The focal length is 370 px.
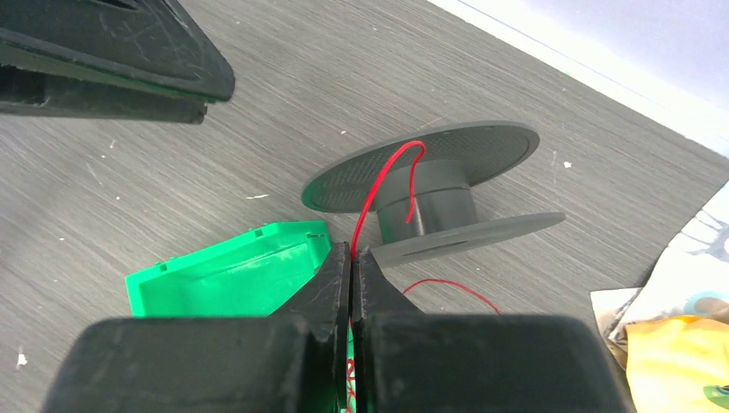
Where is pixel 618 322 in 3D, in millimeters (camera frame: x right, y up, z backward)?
(271, -116, -385)

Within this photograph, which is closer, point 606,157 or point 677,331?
point 677,331

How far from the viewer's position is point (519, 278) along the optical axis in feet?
1.31

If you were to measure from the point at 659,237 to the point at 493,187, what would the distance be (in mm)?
192

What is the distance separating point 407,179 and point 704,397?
34.7 cm

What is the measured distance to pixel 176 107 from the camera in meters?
0.17

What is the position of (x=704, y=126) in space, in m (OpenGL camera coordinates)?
(0.414, 0.102, -0.442)

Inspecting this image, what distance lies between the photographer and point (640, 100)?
0.45 meters

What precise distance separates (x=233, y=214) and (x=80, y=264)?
0.17 m

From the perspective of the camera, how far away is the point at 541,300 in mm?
396

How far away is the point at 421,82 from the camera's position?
17.78 inches

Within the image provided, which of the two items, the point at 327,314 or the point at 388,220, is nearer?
the point at 327,314

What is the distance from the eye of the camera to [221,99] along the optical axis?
0.428ft

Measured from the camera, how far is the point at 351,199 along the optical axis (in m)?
0.33

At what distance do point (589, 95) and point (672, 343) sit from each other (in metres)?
0.28

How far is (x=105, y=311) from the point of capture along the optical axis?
0.39 meters

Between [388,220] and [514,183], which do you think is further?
[514,183]

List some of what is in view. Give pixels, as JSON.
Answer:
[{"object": "thin red cable", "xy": [378, 181]}]
